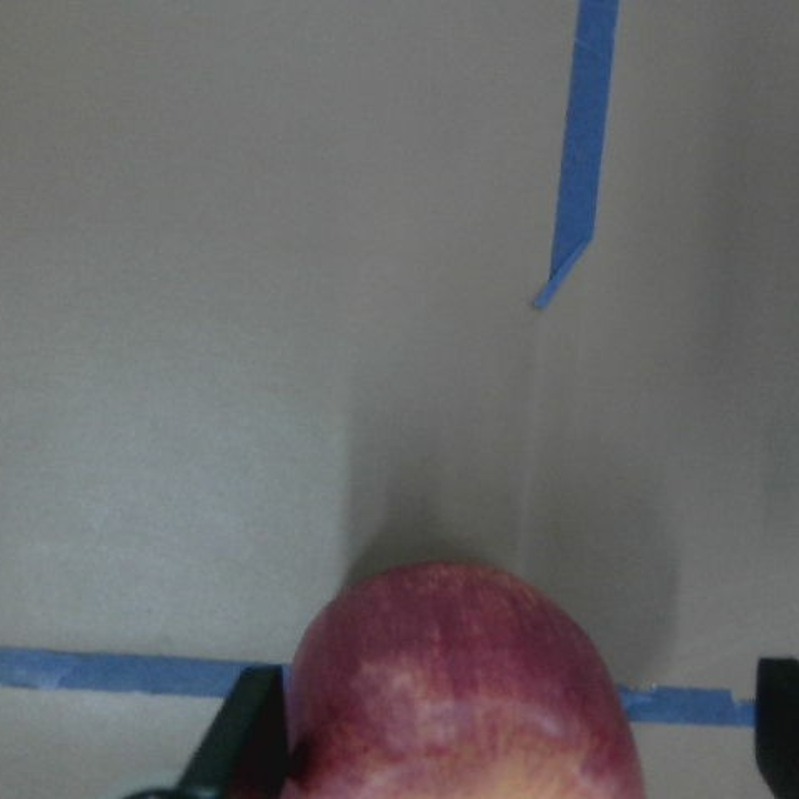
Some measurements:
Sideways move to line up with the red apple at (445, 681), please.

left 1.4 centimeters

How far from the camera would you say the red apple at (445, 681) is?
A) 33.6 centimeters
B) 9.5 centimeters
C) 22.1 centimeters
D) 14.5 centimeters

D

